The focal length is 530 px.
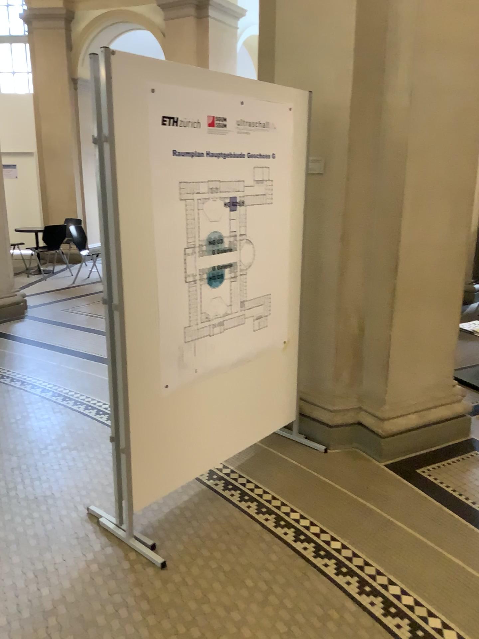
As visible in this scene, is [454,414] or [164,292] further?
[454,414]

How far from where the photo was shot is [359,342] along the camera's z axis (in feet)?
9.98

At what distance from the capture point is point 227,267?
2.42 m

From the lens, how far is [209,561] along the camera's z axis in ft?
7.09

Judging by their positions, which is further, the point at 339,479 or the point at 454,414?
the point at 454,414

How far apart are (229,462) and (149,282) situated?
1.25 metres

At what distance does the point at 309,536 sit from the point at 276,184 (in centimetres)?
164

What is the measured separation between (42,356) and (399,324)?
3138 millimetres

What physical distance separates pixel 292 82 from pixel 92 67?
1.38 meters

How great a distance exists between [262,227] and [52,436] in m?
1.81

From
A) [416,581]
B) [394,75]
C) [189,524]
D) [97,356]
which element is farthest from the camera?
[97,356]

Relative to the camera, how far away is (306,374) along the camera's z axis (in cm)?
312

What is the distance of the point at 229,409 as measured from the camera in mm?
2643

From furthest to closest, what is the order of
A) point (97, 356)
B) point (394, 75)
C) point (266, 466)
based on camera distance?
point (97, 356)
point (266, 466)
point (394, 75)

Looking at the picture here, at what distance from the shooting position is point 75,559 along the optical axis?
2178 mm

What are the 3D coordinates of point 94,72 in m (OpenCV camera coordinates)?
(-0.51, -0.86, 1.86)

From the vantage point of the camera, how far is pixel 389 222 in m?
2.79

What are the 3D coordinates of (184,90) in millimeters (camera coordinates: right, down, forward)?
(-217, -885, 2059)

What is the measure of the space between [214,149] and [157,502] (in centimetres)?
161

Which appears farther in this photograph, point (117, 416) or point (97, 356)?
point (97, 356)

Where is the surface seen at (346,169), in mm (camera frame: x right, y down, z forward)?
(563, -784, 2809)

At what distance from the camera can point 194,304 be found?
7.56 feet

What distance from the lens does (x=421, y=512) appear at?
2.50 meters
